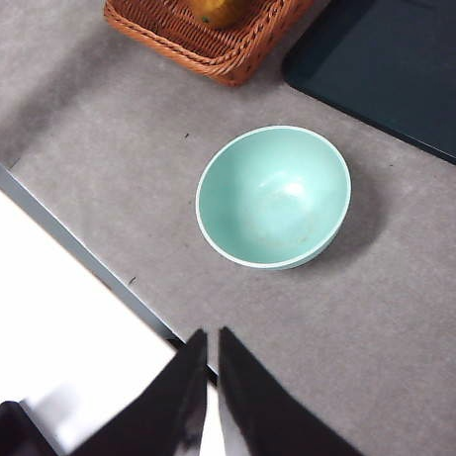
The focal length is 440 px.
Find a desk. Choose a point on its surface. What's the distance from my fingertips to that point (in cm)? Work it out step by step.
Where the fingertips would meet: pixel (214, 343), depth ≈ 12.3 cm
Desk: pixel (401, 327), depth ≈ 32.8 cm
Forward = object depth − fingertip depth = 32.8 − 12.3 = 20.5 cm
Right of the fingertips ≈ 13.8 cm
Down from the fingertips ≈ 3.8 cm
Distance = √(forward² + right² + down²) = √(20.5² + 13.8² + 3.8²) = 25.0 cm
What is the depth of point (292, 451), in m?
0.07
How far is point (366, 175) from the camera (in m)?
0.38
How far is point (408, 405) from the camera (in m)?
0.31
